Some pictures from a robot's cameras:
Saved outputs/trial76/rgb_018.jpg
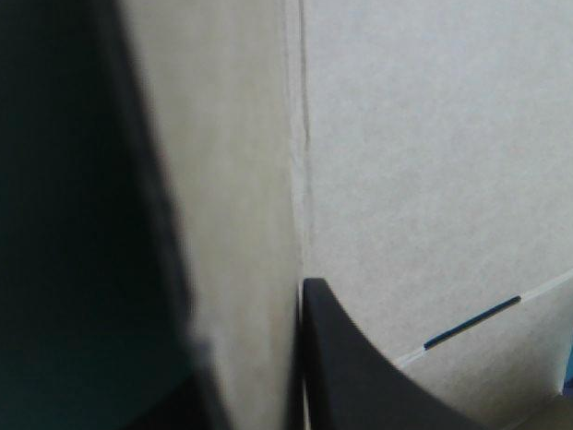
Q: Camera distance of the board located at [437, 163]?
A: The estimated depth of the board located at [437, 163] from the camera is 16.3 centimeters.
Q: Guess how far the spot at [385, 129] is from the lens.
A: The spot at [385, 129] appears at a camera distance of 14.6 centimeters.
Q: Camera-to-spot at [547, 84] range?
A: The distance between the lens and the spot at [547, 84] is 17.2 centimeters.
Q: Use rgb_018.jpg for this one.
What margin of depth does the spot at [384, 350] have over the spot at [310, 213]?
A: Relative to the camera, the spot at [384, 350] is deeper than the spot at [310, 213] by 4.4 centimeters.
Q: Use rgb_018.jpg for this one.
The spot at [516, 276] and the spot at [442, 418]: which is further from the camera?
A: Of the spot at [516, 276] and the spot at [442, 418], the camera is farther from the spot at [516, 276].
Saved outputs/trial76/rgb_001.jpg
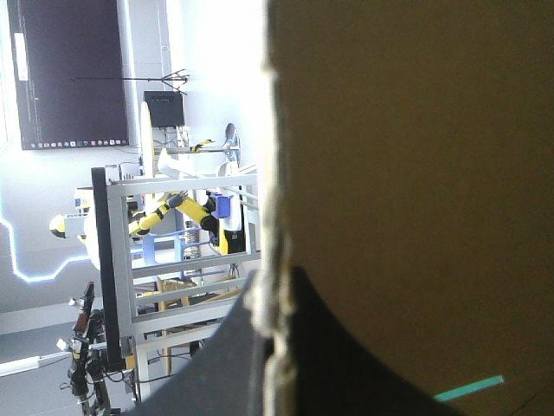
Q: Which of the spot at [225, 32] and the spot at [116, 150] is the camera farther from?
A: Of the spot at [225, 32] and the spot at [116, 150], the one with the larger depth is the spot at [116, 150].
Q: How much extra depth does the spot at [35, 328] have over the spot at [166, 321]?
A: Along the viewing axis, the spot at [35, 328] lies beyond the spot at [166, 321] by 285.4 centimeters.
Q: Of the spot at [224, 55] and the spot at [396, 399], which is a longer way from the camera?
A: Comparing how far the spot at [224, 55] and the spot at [396, 399] are from the camera, the farther is the spot at [224, 55].
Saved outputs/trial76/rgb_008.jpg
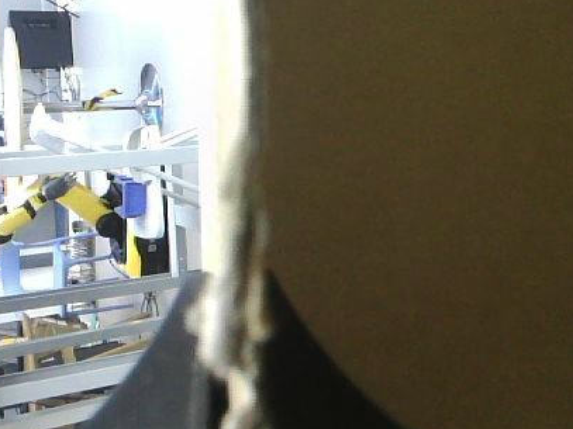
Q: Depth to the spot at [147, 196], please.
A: From the viewpoint of this photo, the spot at [147, 196] is 233.5 centimeters away.
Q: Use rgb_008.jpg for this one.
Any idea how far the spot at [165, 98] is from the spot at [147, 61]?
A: The 3D distance between the spot at [165, 98] and the spot at [147, 61] comes to 34.1 centimeters.
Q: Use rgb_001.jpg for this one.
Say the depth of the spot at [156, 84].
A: The spot at [156, 84] appears at a camera distance of 502.9 centimeters.
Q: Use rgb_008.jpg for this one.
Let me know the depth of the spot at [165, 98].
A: The picture puts the spot at [165, 98] at a depth of 317.1 centimeters.
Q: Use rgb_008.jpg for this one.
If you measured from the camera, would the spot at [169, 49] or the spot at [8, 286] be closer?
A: When the spot at [169, 49] and the spot at [8, 286] are compared by distance to the camera, the closer is the spot at [169, 49].
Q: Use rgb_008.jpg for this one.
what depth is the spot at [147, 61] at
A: Seen from the camera, the spot at [147, 61] lies at a depth of 338.4 centimeters.
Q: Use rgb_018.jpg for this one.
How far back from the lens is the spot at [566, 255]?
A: From where the picture was taken, the spot at [566, 255] is about 22.5 centimeters away.
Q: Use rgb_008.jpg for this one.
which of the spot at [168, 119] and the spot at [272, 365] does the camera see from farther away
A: Between the spot at [168, 119] and the spot at [272, 365], the more distant from the lens is the spot at [168, 119].
